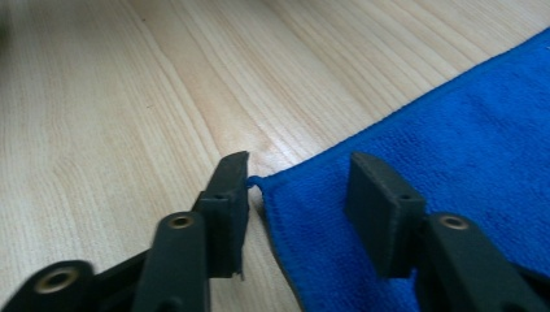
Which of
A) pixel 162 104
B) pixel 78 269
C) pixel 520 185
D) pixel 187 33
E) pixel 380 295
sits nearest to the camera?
pixel 78 269

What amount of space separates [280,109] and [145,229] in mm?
77

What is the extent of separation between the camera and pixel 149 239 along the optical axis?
4.24 inches

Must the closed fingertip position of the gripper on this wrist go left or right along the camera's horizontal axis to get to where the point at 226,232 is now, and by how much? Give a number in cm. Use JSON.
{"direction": "left", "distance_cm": 2.1}

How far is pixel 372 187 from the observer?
7.6cm

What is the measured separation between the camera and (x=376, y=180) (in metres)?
0.075

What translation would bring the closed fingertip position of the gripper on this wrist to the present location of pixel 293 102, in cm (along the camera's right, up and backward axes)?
(0.0, 3.2, -2.3)

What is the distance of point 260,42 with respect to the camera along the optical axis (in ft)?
0.505

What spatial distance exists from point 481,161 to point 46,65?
0.717 ft

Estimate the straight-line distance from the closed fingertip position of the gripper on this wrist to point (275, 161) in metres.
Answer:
0.013

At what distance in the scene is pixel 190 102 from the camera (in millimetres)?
137

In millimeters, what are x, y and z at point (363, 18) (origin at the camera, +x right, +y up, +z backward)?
(51, 78, -161)

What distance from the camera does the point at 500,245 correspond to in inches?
3.97

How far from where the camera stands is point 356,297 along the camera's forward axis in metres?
0.095

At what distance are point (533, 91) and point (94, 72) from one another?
0.718 feet

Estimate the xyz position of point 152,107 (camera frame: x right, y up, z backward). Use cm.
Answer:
(-5.9, 2.3, -13.7)

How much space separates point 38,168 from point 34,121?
27 millimetres

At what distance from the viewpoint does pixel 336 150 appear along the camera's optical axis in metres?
0.121

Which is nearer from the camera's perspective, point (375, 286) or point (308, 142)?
point (375, 286)

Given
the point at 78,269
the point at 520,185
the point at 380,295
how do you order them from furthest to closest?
the point at 520,185
the point at 380,295
the point at 78,269

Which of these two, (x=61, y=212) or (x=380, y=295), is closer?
(x=380, y=295)

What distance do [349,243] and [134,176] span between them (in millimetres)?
92

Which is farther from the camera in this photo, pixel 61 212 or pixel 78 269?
pixel 61 212

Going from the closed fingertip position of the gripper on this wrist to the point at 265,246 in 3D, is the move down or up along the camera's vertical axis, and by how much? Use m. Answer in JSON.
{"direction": "down", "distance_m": 0.027}

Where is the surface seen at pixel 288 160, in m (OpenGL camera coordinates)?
(0.006, -0.002, -0.121)

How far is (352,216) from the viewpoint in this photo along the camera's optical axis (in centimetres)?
10.1

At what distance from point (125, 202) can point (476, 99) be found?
163 millimetres
